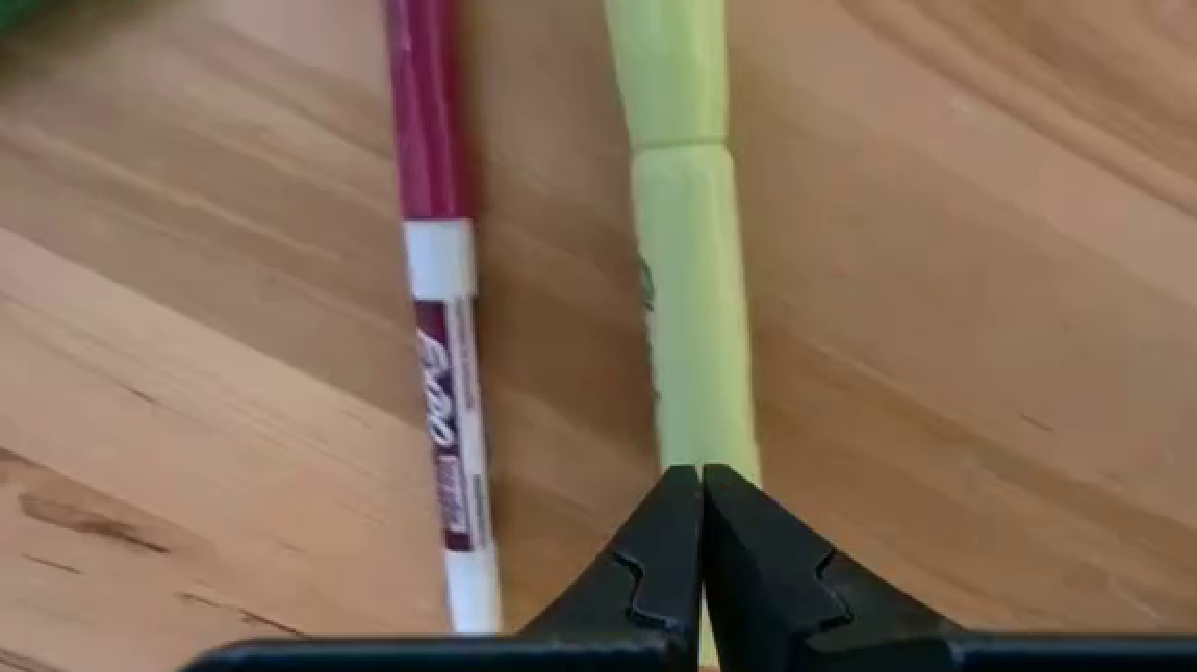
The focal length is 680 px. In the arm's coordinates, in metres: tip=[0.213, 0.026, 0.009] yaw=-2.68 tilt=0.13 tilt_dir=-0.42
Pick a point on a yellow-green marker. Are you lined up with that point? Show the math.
Yellow-green marker: pixel (683, 250)
Going straight down, the gripper lands at: (707, 462)
Error right in the picture ≈ -0.005 m
Error up in the picture ≈ 0.037 m
Picture right, in the arm's axes = (cos(yaw), sin(yaw)) = (cos(-2.68), sin(-2.68)) = (-0.895, -0.445)
Picture up, in the arm's axes = (-sin(yaw), cos(yaw)) = (0.445, -0.895)
Move = error right × picture right + error up × picture up = -0.005 × (-0.895, -0.445) + 0.037 × (0.445, -0.895) = (0.021, -0.031) m
Goal = tip + move = (0.213, 0.026) + (0.021, -0.031) = (0.234, -0.005) m
Distance to move = √(0.021² + (-0.031)²) = 0.037 m
Lined up (within 0.02 m)? 0.037 ≥ 0.02, so no
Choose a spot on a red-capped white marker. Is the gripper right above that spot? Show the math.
Red-capped white marker: pixel (440, 313)
Going straight down, the gripper lands at: (707, 462)
Error right in the picture ≈ -0.047 m
Error up in the picture ≈ 0.026 m
Picture right, in the arm's axes = (cos(yaw), sin(yaw)) = (cos(-2.68), sin(-2.68)) = (-0.895, -0.445)
Picture up, in the arm's axes = (-sin(yaw), cos(yaw)) = (0.445, -0.895)
Move = error right × picture right + error up × picture up = -0.047 × (-0.895, -0.445) + 0.026 × (0.445, -0.895) = (0.054, -0.002) m
Goal = tip + move = (0.213, 0.026) + (0.054, -0.002) = (0.267, 0.024) m
Distance to move = √(0.054² + (-0.002)²) = 0.054 m
Lined up (within 0.02 m)? 0.054 ≥ 0.02, so no
